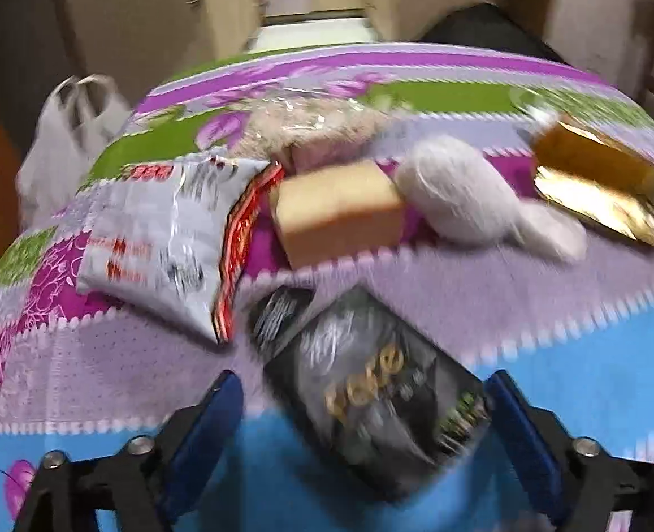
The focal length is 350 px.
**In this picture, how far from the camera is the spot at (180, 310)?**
around 12.4 centimetres

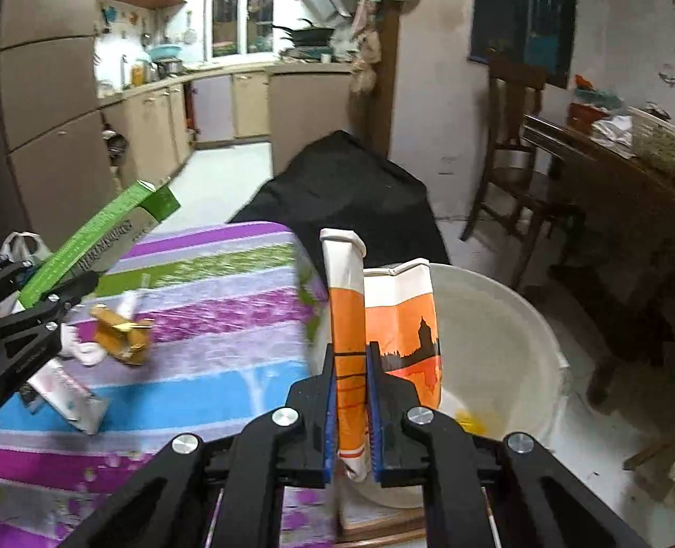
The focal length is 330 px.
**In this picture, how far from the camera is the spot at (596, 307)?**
around 84.9 centimetres

